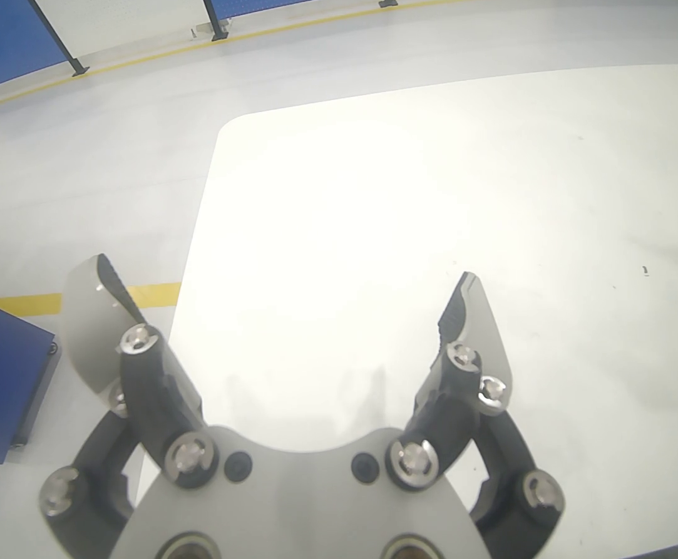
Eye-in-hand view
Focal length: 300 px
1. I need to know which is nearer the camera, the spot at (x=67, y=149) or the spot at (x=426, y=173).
The spot at (x=426, y=173)
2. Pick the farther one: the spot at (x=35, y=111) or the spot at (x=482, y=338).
The spot at (x=35, y=111)
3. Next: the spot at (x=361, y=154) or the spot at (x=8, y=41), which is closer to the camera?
The spot at (x=361, y=154)
